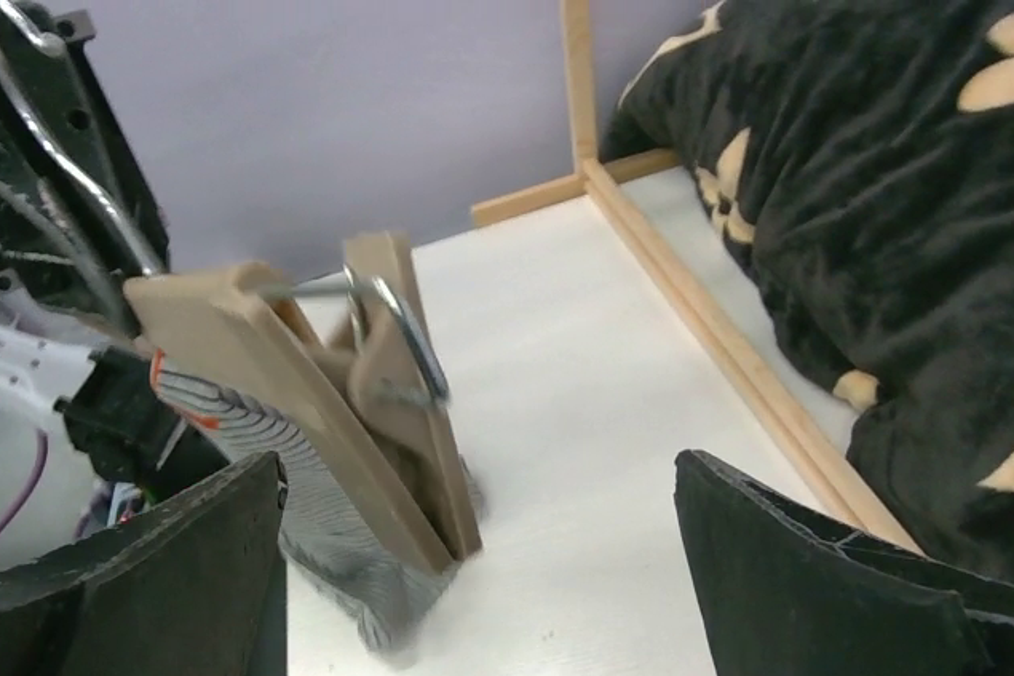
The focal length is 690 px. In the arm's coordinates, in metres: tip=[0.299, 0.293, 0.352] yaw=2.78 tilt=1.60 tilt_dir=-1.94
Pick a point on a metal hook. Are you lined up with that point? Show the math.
Metal hook: pixel (47, 40)
Going straight down, the gripper lands: below the picture
Offset right in the picture ~ -0.148 m
Offset up in the picture ~ 0.168 m
Picture right, in the arm's axes = (cos(yaw), sin(yaw)) = (cos(2.78), sin(2.78)) = (-0.935, 0.354)
Picture up, in the arm's axes = (-sin(yaw), cos(yaw)) = (-0.354, -0.935)
Move = offset right * picture right + offset up * picture up = -0.148 * (-0.935, 0.354) + 0.168 * (-0.354, -0.935) = (0.079, -0.209) m
New position = tip + move = (0.299, 0.293) + (0.079, -0.209) = (0.378, 0.084) m
Length of the move = sqrt(0.079**2 + (-0.209)**2) = 0.223 m
Lined up (within 0.02 m)? 0.223 >= 0.02, so no
